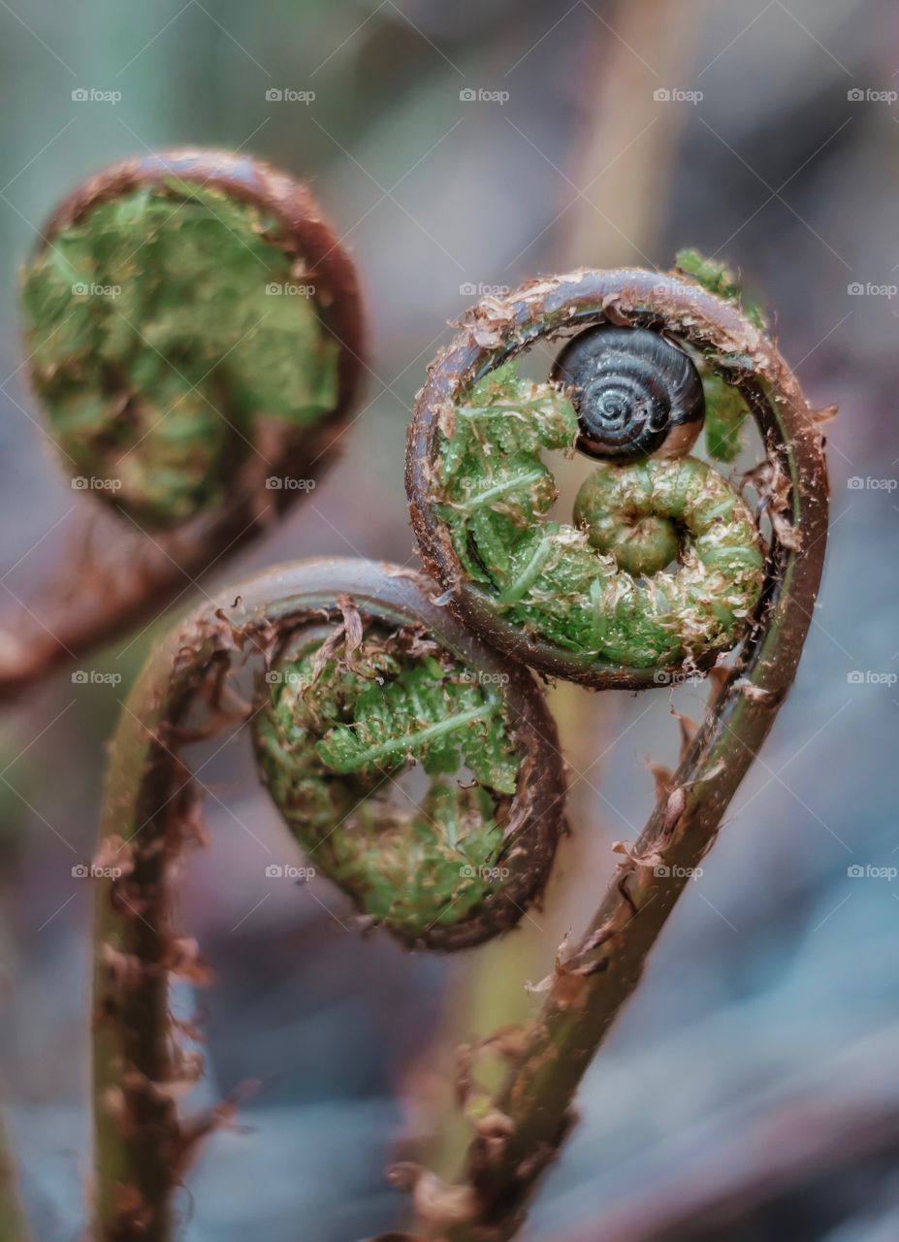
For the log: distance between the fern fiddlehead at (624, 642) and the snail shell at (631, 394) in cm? ~1.1 cm.
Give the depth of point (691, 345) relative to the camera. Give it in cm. ~7.5 cm.
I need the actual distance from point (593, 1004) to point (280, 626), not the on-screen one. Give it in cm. ~2.4 cm.
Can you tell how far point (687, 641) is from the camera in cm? ~7.4 cm.
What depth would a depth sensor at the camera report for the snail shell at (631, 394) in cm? ~7.4 cm.
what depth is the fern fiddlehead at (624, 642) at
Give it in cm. ~7.4 cm.
